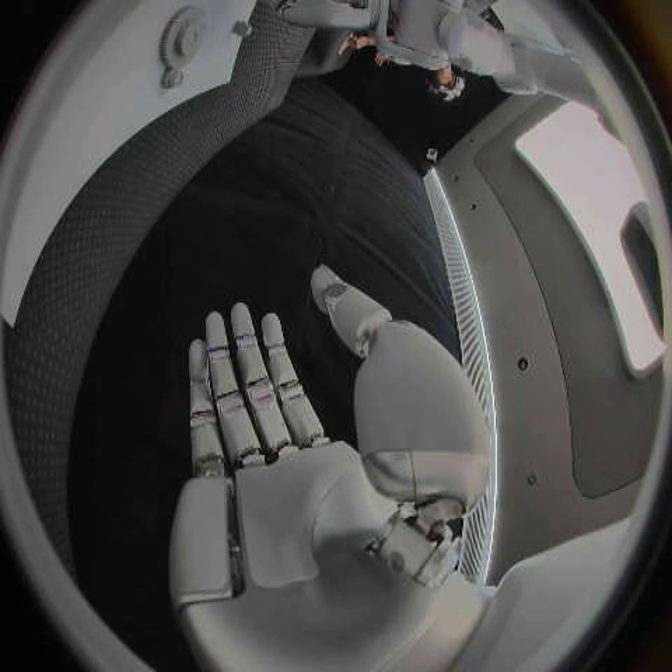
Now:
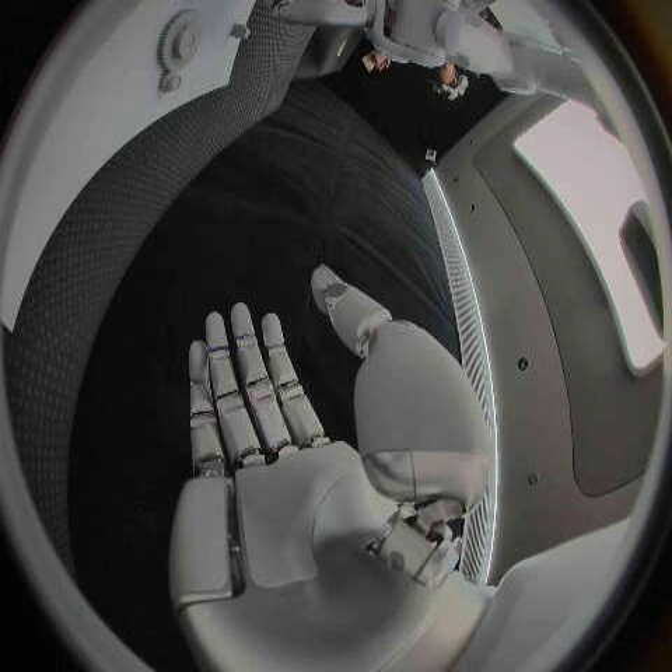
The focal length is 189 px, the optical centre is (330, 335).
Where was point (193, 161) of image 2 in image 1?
[194, 159]
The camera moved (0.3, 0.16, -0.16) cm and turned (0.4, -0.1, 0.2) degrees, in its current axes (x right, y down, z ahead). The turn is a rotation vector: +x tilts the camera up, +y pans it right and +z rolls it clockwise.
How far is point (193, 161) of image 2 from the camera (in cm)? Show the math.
Same point in image 1: (194, 159)
Lens distortion: too large to triangulate
Depth ~ 22.8 cm
